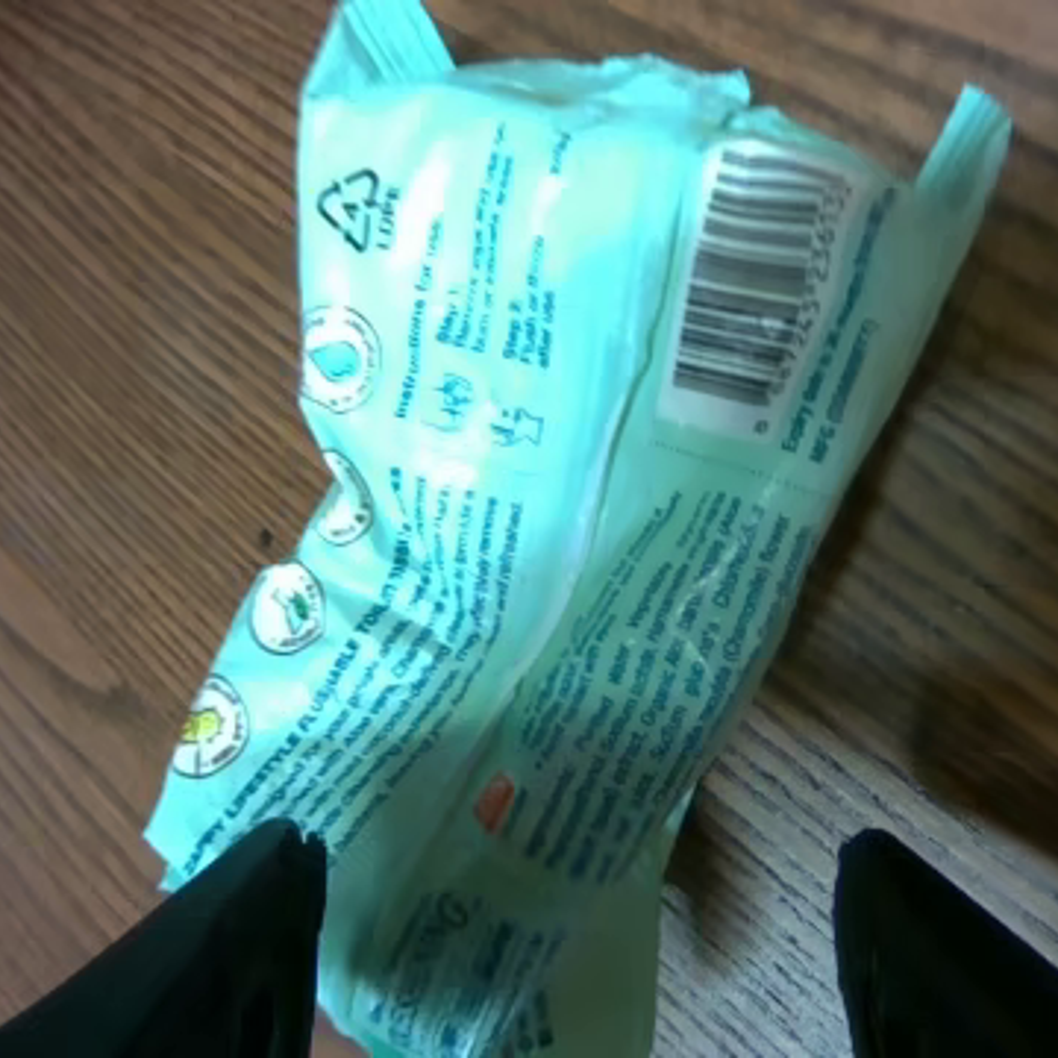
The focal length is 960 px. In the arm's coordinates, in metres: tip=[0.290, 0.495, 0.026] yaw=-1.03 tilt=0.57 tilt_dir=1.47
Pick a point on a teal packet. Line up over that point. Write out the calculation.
Teal packet: at (624, 277)
Where the gripper would land: (610, 864)
Error right in the image ≈ -0.002 m
Error up in the image ≈ 0.059 m
Image right, in the arm's axes = (cos(yaw), sin(yaw)) = (cos(-1.03), sin(-1.03)) = (0.515, -0.857)
Image up, in the arm's axes = (-sin(yaw), cos(yaw)) = (0.857, 0.515)
Move = error right × image right + error up × image up = -0.002 × (0.515, -0.857) + 0.059 × (0.857, 0.515) = (0.050, 0.032) m
Goal = tip + move = (0.290, 0.495) + (0.050, 0.032) = (0.340, 0.527) m
Distance to move = √(0.050² + 0.032²) = 0.059 m
Lined up before the move (within 0.02 m)? 0.059 ≥ 0.02, so no
